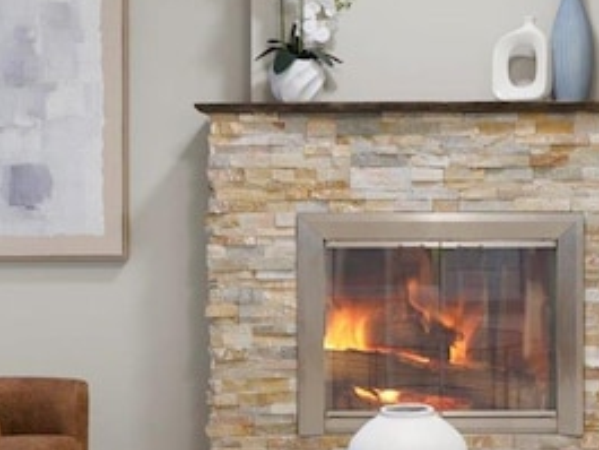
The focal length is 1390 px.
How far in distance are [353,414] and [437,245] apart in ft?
2.12

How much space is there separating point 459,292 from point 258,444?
86 centimetres

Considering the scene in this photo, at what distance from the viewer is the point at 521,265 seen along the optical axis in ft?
15.6

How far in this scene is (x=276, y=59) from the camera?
4848 millimetres

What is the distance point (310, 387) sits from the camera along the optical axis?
15.6 feet

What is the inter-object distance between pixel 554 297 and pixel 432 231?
48cm

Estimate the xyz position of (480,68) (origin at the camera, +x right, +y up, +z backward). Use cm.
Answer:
(64, 56, -491)

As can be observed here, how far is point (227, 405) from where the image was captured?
4805 millimetres

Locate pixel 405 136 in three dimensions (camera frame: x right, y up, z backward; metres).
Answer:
(0.36, 0.30, -4.72)

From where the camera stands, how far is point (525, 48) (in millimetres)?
4859

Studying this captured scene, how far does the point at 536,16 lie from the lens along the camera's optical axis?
16.0 ft

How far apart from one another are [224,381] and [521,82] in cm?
148

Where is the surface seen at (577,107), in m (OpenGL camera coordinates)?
(0.94, 0.40, -4.62)

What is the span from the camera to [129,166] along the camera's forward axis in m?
5.22

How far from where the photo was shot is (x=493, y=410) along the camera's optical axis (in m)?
4.77

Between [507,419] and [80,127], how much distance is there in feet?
6.17

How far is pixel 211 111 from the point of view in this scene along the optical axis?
4776 millimetres

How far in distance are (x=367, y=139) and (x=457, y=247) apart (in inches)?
19.1
